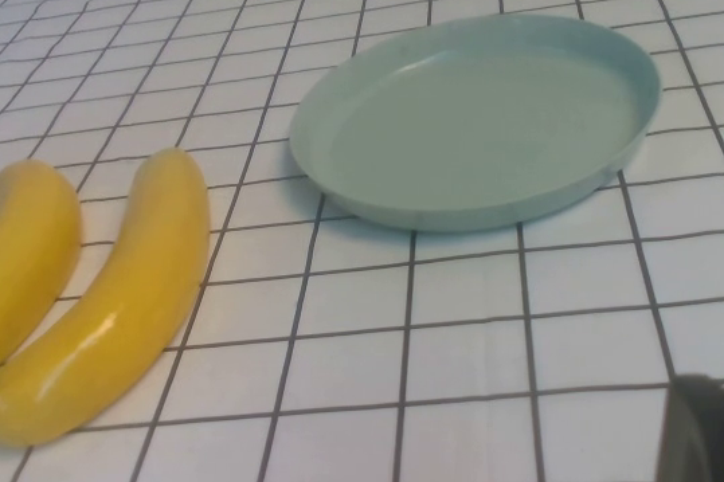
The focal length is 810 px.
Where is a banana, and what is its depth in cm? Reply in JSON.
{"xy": [101, 347], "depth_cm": 34.0}
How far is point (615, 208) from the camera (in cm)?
40.3
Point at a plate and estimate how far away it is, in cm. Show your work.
Pixel: (465, 125)
Edge pixels: (290, 147), (658, 101)
Span in the image = sqrt((658 - 290)**2 + (147 - 101)**2) = 371 px
Physical span ~ 20.6 cm
Depth = focal length * physical span / span in the image = 810 * 20.6 / 371 = 45.0 cm
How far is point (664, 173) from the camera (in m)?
0.42
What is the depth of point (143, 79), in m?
0.63
